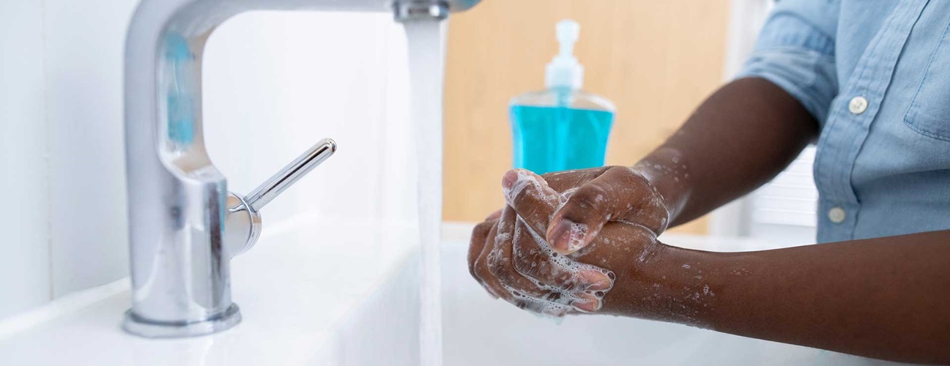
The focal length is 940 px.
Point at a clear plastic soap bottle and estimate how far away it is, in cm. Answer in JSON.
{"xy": [562, 116], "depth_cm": 89.4}
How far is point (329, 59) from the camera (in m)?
0.73
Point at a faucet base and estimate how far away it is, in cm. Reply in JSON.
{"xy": [181, 327], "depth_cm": 39.9}
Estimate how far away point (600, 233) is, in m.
0.44
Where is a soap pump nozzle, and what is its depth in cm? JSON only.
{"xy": [565, 58], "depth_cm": 86.5}
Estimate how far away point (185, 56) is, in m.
0.39
